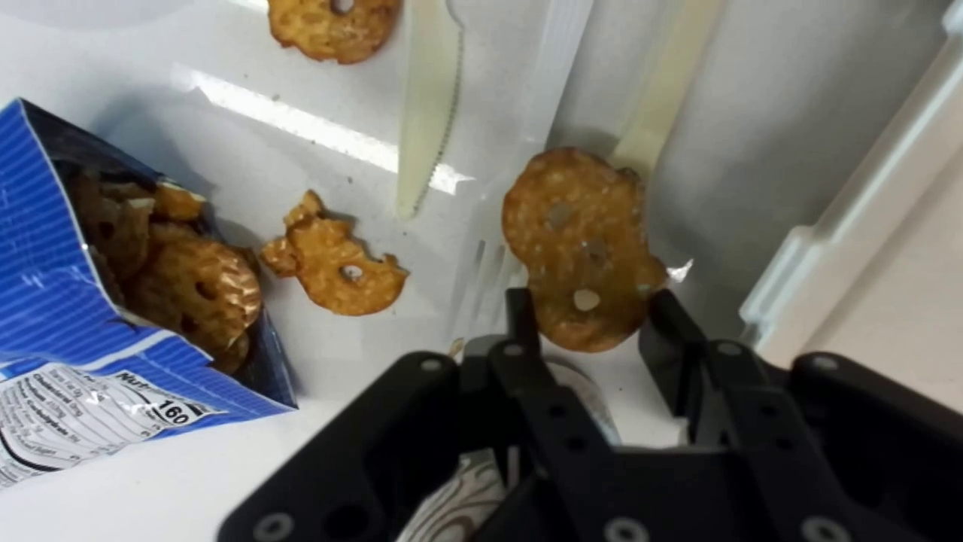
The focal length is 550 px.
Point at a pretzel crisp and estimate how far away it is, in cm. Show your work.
Location: (571, 226)
Edge pixels: (557, 148), (610, 348)
Apparent size = √((610 − 557)² + (348 − 148)²) = 207 px
Physical size ≈ 6.1 cm
Distance = focal length × physical size / apparent size = 550 × 6.1 / 207 = 16.2 cm
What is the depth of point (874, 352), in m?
0.190
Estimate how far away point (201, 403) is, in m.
0.207
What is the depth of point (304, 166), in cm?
18.5
